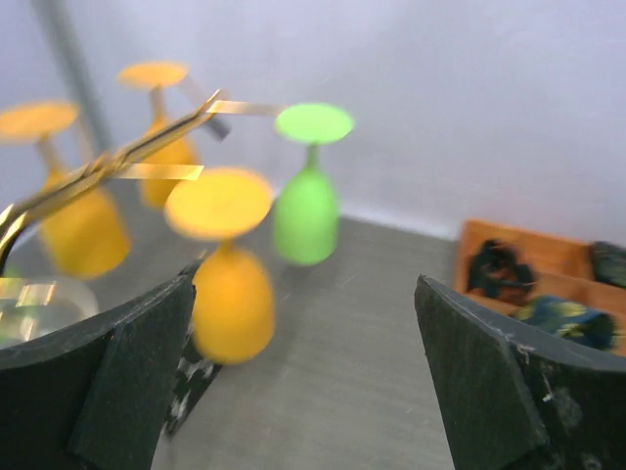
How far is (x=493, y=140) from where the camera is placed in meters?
0.562

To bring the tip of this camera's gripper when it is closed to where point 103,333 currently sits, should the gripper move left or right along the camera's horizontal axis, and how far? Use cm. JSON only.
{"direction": "left", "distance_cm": 4.5}

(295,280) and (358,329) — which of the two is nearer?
(358,329)

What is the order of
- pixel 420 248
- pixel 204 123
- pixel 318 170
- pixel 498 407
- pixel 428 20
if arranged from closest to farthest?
1. pixel 498 407
2. pixel 204 123
3. pixel 318 170
4. pixel 428 20
5. pixel 420 248

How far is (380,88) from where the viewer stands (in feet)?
1.869

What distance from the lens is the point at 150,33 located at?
25.00 inches

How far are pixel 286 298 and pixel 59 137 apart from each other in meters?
0.559

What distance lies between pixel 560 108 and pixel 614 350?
30.9 centimetres

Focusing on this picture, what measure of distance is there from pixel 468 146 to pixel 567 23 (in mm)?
184

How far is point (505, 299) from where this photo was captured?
1.632ft

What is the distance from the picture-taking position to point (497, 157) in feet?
1.884

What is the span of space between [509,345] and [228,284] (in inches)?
10.50

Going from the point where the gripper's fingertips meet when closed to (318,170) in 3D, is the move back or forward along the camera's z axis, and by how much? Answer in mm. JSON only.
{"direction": "forward", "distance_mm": 289}

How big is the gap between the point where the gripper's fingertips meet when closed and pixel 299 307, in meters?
0.414

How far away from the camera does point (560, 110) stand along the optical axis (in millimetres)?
507

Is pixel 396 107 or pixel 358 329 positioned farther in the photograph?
pixel 396 107

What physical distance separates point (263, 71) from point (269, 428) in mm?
515

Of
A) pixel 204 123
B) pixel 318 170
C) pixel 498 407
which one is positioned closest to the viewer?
pixel 498 407

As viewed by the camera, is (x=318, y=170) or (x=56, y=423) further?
(x=318, y=170)

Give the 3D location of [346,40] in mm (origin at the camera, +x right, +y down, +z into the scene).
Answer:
(55, -282, 542)

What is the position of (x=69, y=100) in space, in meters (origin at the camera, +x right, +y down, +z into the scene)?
(-0.463, -0.270, 0.740)

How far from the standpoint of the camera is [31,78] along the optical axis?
662 millimetres

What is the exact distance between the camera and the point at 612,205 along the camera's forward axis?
0.561m

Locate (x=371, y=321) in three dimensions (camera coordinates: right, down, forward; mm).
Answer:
(89, 115, 539)

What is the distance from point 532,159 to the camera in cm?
55.9

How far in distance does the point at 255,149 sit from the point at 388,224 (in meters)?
0.281

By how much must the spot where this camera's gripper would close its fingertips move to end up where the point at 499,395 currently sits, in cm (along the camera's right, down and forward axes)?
(4.5, 1.7, -6.5)
